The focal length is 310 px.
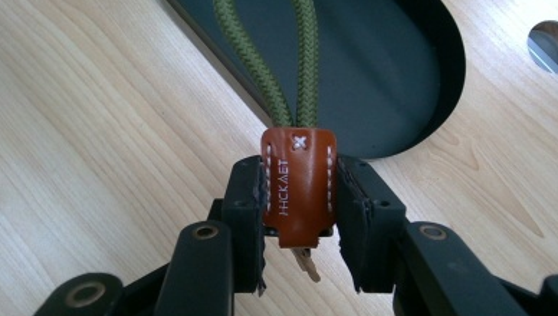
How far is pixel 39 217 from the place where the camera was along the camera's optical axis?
0.22 metres

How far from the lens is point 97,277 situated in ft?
0.19

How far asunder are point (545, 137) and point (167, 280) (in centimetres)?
31.6

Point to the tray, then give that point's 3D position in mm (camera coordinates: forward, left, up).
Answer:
(400, 78), at (255, -98, 64)

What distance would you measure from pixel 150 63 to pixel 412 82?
21.0cm

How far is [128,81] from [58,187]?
9.5 cm

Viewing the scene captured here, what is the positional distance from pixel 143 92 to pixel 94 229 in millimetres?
108

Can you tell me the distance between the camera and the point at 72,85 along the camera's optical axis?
238mm

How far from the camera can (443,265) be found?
6.1 centimetres

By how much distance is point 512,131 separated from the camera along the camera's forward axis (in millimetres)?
258

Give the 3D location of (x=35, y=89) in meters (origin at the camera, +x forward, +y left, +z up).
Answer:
(0.235, 0.188, 0.053)

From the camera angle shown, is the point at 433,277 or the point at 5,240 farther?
the point at 5,240

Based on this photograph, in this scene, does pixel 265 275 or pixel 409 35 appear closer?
pixel 265 275

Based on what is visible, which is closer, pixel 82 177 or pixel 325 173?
pixel 325 173

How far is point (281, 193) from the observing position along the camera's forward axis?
0.10 m

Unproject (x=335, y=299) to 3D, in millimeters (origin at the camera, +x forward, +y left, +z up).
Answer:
(226, -41, -103)

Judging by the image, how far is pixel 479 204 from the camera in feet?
0.81

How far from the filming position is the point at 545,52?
28.5cm
